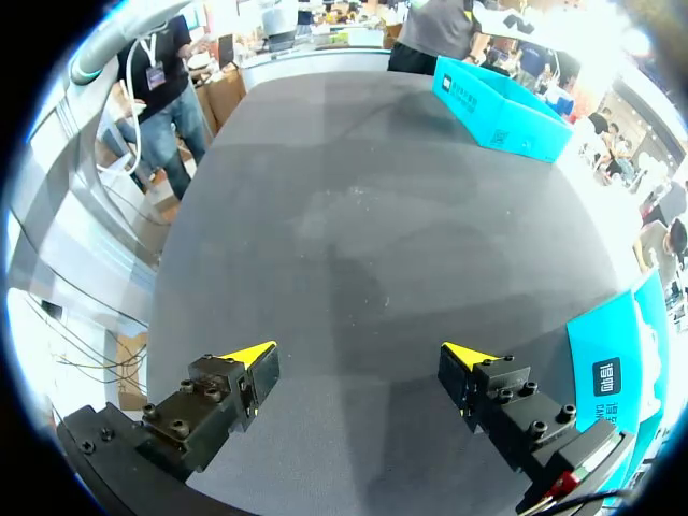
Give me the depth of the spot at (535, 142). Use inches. 14.8 inches
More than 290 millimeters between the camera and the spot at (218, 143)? yes
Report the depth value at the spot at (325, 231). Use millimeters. 298 millimeters
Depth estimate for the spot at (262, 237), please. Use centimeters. 29.3 centimeters
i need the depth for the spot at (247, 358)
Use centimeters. 7.8 centimeters
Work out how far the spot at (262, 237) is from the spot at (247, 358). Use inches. 9.7 inches
